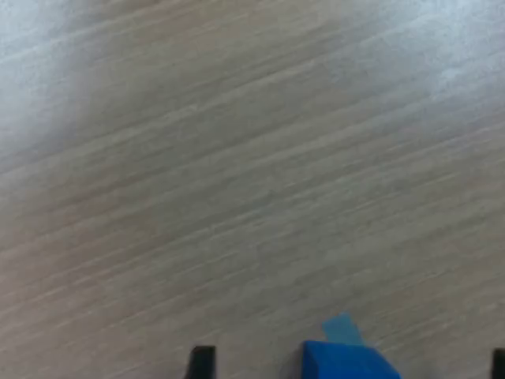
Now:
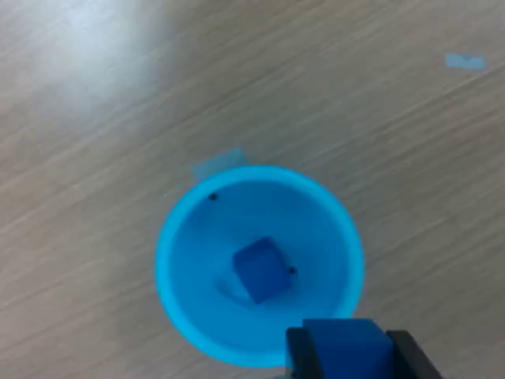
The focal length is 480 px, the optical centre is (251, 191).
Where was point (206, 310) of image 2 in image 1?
out of view
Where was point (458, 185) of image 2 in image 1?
out of view
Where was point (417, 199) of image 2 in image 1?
out of view
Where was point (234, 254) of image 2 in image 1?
out of view
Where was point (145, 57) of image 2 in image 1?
out of view
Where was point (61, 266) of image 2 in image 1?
out of view
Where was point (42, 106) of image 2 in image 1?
out of view
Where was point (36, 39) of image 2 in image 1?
out of view
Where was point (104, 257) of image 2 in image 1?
out of view
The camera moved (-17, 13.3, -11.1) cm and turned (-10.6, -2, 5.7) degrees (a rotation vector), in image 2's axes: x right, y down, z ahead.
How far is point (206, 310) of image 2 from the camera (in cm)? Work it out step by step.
Same point in image 1: out of view, so can't triangulate
Estimated depth ≈ 26.1 cm
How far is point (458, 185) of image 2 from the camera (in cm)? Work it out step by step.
Same point in image 1: out of view, so can't triangulate
Estimated depth ≈ 30.2 cm
